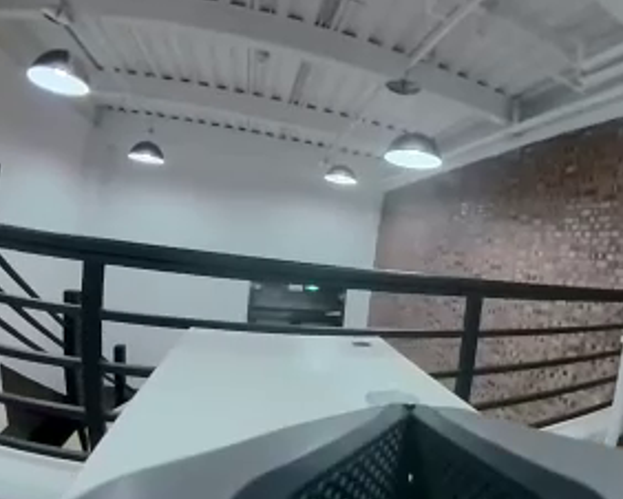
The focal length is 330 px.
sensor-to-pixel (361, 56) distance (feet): 9.1
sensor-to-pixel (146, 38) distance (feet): 11.0
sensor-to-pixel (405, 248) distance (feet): 17.3
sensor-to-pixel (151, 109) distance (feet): 17.7
